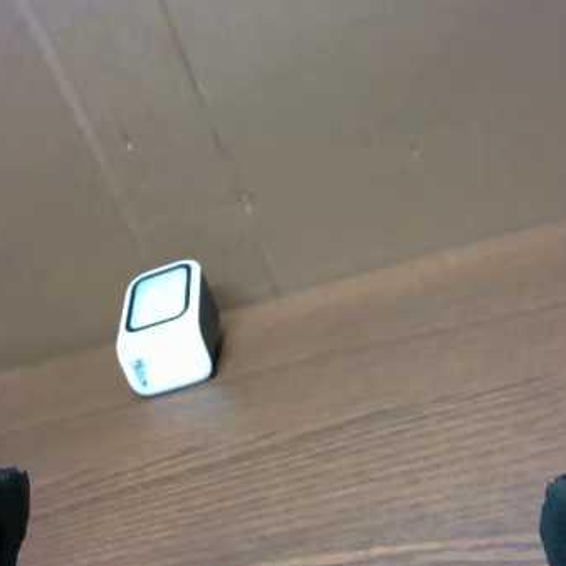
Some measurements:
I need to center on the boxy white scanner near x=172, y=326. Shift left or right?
left

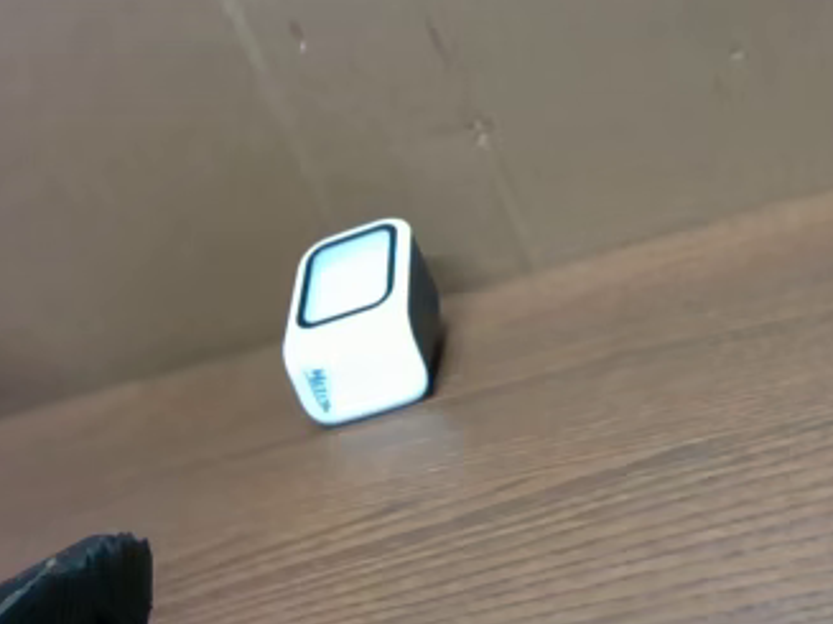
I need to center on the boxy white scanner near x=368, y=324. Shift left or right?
left

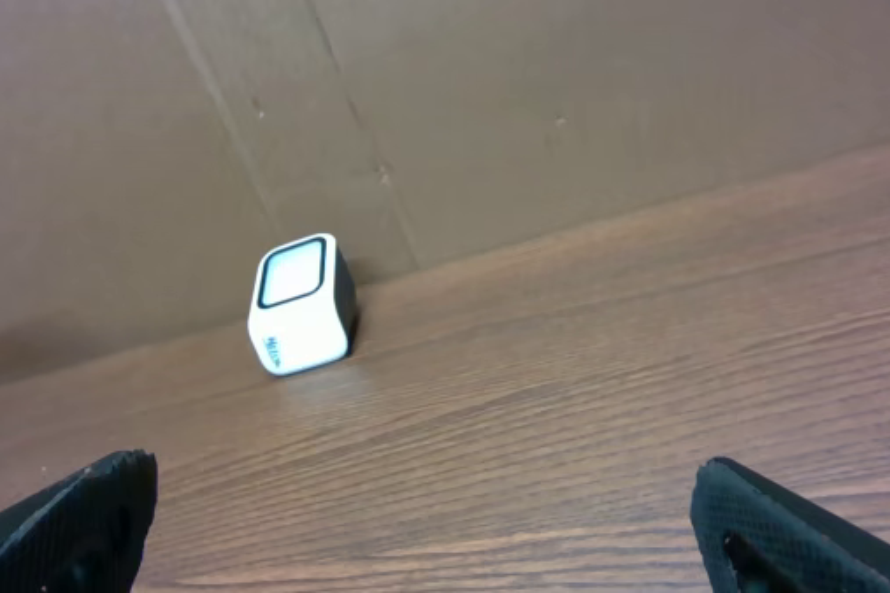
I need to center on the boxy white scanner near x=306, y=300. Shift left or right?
left

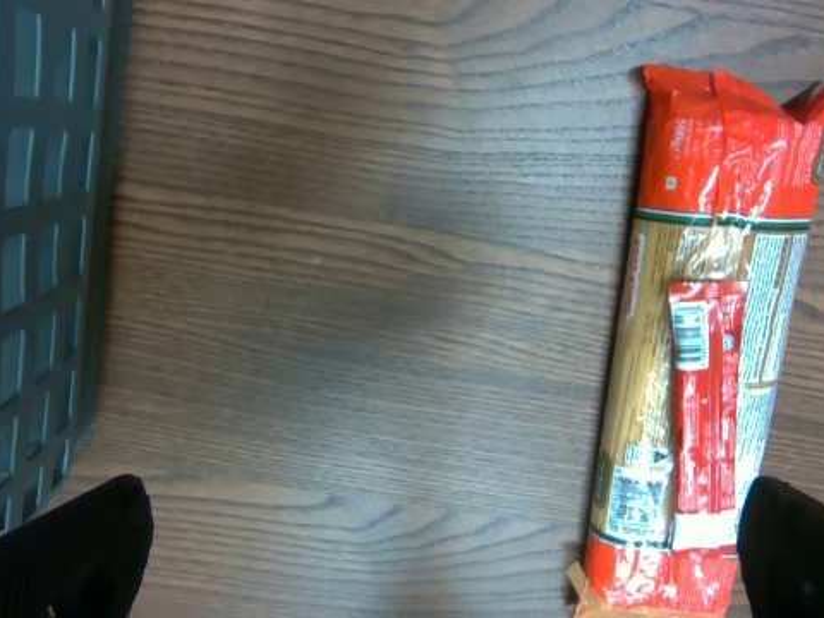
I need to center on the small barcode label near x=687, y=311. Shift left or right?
right

